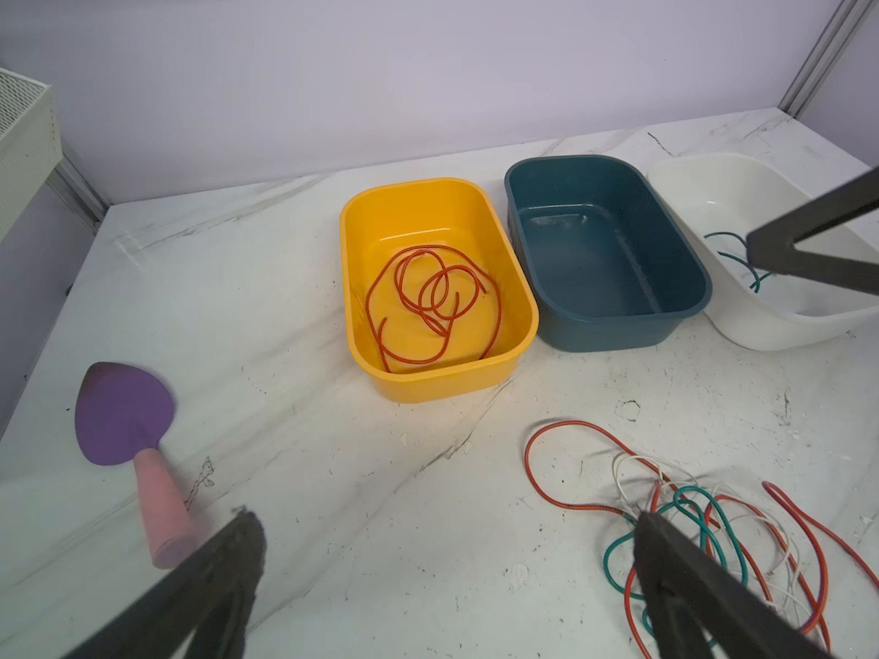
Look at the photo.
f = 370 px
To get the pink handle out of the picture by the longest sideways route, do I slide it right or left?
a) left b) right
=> b
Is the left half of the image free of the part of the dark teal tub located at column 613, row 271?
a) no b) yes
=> b
